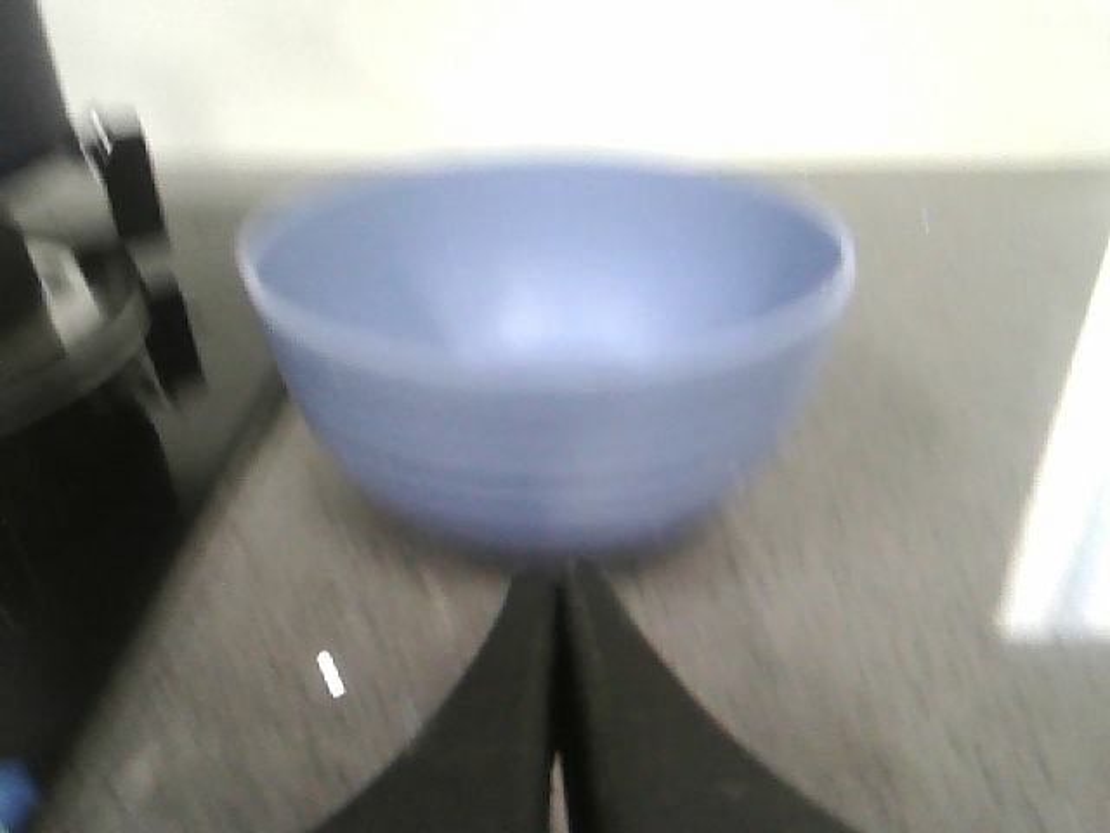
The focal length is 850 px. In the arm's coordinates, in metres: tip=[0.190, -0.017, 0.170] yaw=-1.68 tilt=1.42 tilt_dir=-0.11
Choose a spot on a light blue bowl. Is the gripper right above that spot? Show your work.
Light blue bowl: pixel (548, 354)
Going straight down, the gripper lands: below the image
Error right in the image ≈ -0.003 m
Error up in the image ≈ 0.161 m
Image right, in the arm's axes = (cos(yaw), sin(yaw)) = (cos(-1.68), sin(-1.68)) = (-0.109, -0.994)
Image up, in the arm's axes = (-sin(yaw), cos(yaw)) = (0.994, -0.109)
Move = error right × image right + error up × image up = -0.003 × (-0.109, -0.994) + 0.161 × (0.994, -0.109) = (0.160, -0.015) m
Goal = tip + move = (0.190, -0.017) + (0.160, -0.015) = (0.350, -0.032) m
Length of the move = √(0.160² + (-0.015)²) = 0.161 m
Lined up (within 0.02 m)? 0.161 ≥ 0.02, so no
